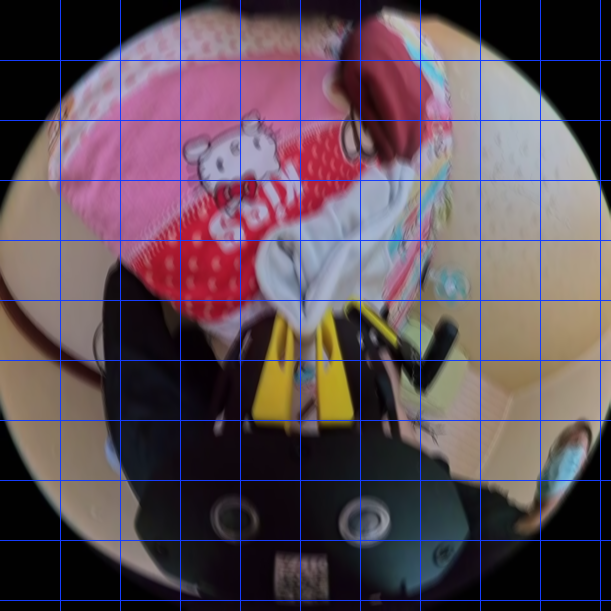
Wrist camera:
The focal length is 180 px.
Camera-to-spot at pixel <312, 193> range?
18.8 centimeters
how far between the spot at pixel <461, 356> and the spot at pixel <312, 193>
315.4 centimeters
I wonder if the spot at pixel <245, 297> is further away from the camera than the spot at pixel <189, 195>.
Yes
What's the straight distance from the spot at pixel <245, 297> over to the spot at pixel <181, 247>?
8.3 centimeters
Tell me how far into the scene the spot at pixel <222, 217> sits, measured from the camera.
12.8 centimeters
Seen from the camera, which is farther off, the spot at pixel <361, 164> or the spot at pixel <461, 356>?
The spot at pixel <461, 356>
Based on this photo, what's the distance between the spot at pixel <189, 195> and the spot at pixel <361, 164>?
26.6 centimeters
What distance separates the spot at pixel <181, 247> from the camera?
12.0 centimeters
